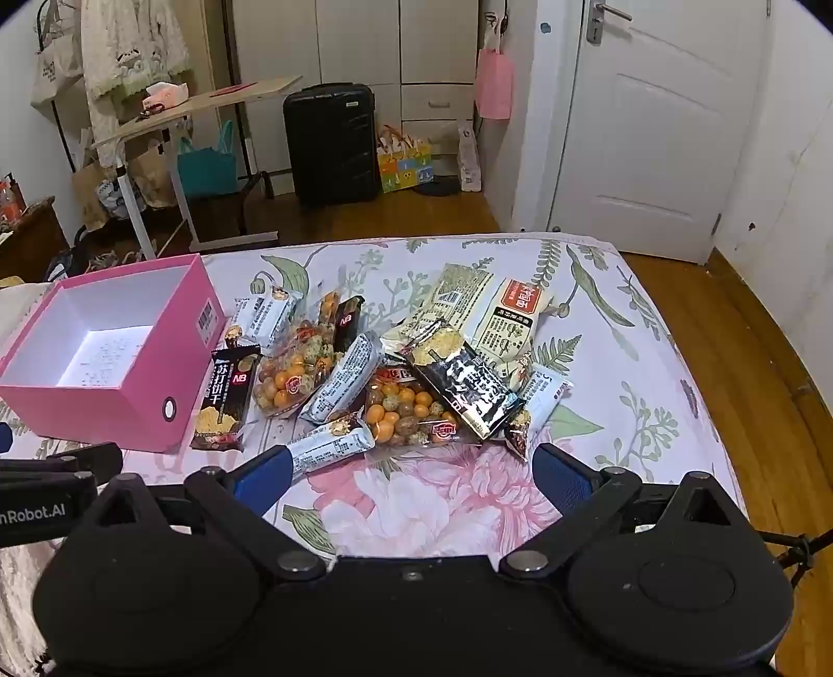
1. If you cut the photo in half but wanted to keep the part of the pink box at x=111, y=360, which half would you keep, left or right?
Left.
2. If you kept only the pixel columns with index above width / 2, would the part of the pink box at x=111, y=360 still be visible?
No.
3. Would the black suitcase at x=331, y=121 overhang the gripper less than the white snack bar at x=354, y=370 does?
No.
4. After setting the jaws for the white snack bar and then reaching for the black suitcase at x=331, y=121, is the jaw gap too wide or too narrow?
Too narrow.
